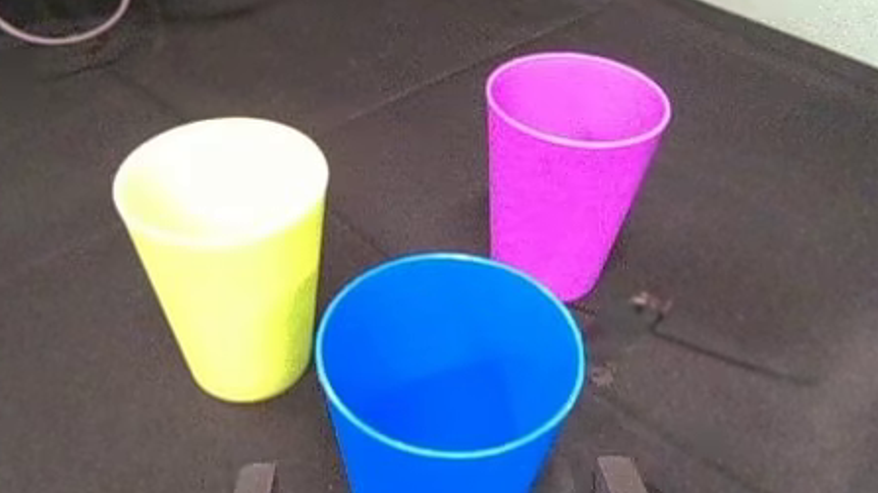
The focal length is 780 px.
[request] Range to the blue cup located at (x=450, y=356)? [m] Just the number.
[reply] 0.228
[request] Let me know the length of the yellow-green cup located at (x=219, y=199). [m] Just the number.
[reply] 0.095
[request] Can the hand, opened 0.12 m, get around the yellow-green cup located at (x=219, y=199)?
[reply] Yes
[request] Which is the closer of the two, the purple cup located at (x=578, y=120) or the yellow-green cup located at (x=219, y=199)?
[reply] yellow-green cup
[request] Measure the yellow-green cup located at (x=219, y=199) to the blue cup located at (x=450, y=356), straight line. [m] Just the number.
[reply] 0.096
